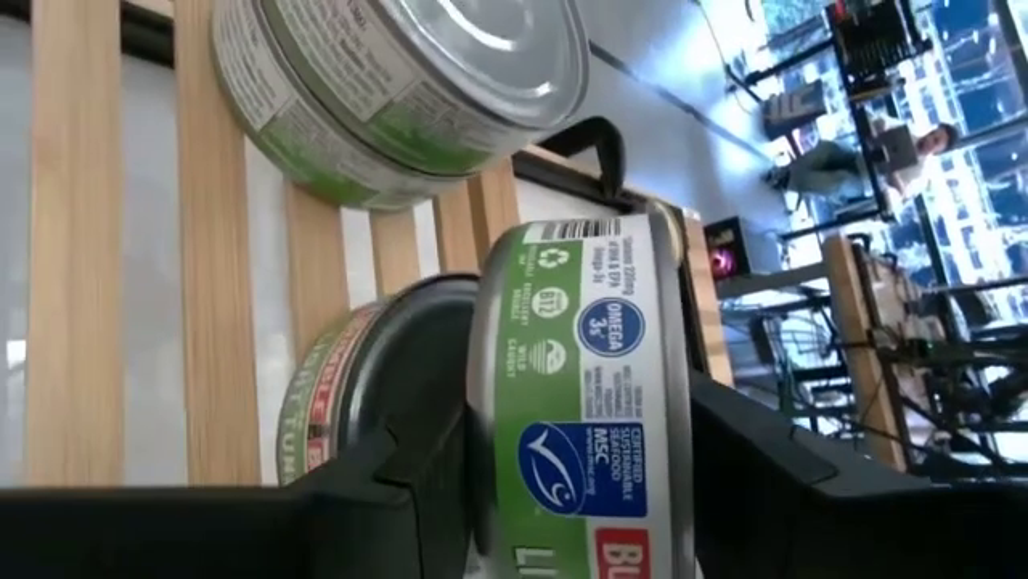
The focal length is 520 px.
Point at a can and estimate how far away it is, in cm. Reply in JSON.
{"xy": [447, 78], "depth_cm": 10.7}
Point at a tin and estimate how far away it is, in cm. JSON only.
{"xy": [323, 158], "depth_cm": 13.2}
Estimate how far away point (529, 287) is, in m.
0.086
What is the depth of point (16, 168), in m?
0.236
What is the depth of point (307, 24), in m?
0.107
